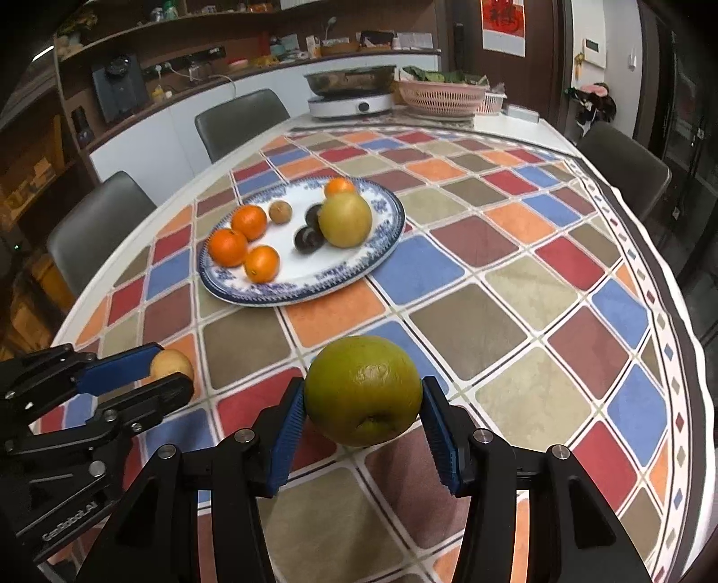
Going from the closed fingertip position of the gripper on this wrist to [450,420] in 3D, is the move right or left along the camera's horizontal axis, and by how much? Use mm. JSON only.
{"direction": "right", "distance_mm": 27}

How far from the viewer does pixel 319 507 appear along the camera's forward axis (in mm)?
122

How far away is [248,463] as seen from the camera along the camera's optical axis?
65 mm

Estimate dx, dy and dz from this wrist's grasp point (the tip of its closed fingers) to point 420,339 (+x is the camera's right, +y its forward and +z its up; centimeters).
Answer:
(3.8, 5.5, 1.6)

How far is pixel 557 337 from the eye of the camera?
0.559 ft

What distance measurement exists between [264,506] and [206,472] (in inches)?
3.59

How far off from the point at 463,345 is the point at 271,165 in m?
0.445

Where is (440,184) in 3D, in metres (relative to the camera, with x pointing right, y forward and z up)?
(0.099, 0.320, 0.160)

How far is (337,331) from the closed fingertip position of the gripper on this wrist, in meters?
0.071

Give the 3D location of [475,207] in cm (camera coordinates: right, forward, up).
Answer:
(12.7, 28.0, 11.5)

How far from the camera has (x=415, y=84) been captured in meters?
0.462

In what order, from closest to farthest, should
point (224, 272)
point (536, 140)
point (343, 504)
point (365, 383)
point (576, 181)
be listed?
point (365, 383) < point (343, 504) < point (224, 272) < point (576, 181) < point (536, 140)

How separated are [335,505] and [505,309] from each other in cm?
17.7

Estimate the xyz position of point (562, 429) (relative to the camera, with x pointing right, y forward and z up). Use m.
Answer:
(0.126, 0.129, -0.076)

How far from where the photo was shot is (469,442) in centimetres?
7.0

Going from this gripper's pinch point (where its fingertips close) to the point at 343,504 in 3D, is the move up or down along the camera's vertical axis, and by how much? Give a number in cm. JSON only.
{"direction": "down", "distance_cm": 6.9}

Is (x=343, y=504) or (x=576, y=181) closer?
(x=343, y=504)

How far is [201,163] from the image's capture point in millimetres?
928

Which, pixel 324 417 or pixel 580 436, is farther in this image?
pixel 580 436

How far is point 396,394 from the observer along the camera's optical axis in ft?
0.296

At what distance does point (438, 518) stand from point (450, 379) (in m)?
0.086

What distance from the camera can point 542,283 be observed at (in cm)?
20.4

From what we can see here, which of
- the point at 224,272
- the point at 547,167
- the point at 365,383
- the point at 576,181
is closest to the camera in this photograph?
the point at 365,383

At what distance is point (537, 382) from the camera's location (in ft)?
0.500

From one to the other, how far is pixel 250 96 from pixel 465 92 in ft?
2.383

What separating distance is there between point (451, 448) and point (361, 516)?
3.51 inches

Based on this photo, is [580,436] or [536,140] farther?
[536,140]
